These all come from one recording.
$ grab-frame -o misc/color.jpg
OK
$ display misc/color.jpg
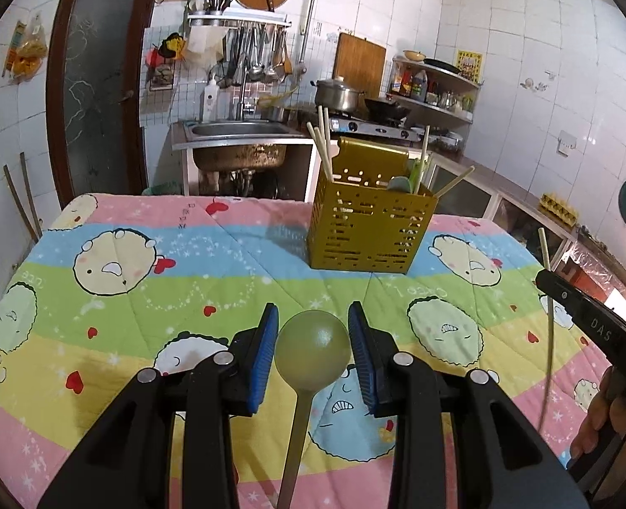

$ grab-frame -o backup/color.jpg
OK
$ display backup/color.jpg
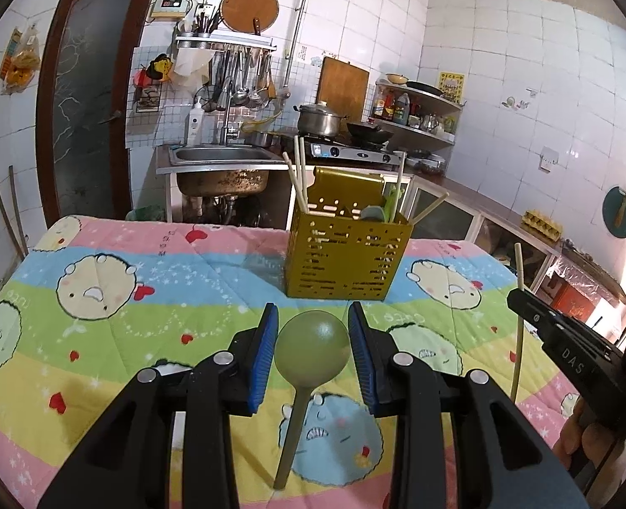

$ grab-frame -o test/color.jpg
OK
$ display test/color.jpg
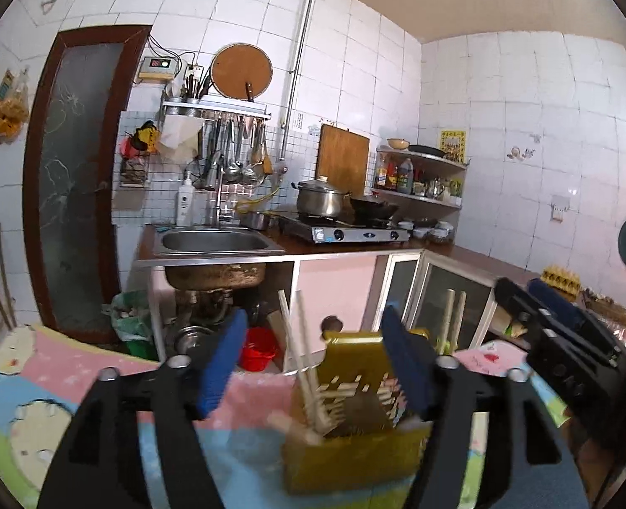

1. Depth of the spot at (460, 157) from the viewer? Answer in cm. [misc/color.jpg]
162.5 centimetres.
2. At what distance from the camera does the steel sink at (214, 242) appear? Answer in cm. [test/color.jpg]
105.6 centimetres.
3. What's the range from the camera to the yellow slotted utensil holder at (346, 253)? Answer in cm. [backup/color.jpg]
32.8 centimetres.
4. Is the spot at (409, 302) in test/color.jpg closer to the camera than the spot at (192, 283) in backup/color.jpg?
No.
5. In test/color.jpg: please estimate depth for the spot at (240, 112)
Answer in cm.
118.8 centimetres.
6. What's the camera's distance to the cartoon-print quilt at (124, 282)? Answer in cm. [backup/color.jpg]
29.3 centimetres.
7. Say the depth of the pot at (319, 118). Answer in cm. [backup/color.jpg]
125.1 centimetres.
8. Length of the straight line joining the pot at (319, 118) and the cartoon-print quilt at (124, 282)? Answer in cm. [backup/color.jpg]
126.1 centimetres.
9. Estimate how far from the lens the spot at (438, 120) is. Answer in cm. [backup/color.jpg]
170.7 centimetres.
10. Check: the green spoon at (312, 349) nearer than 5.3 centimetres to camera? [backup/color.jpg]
No.
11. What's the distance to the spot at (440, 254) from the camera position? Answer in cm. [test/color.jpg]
143.0 centimetres.
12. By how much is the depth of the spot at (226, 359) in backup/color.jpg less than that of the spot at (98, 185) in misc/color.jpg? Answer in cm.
104.3 centimetres.
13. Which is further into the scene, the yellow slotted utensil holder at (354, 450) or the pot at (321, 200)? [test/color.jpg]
The pot.
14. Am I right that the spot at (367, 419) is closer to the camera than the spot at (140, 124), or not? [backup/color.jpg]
Yes.
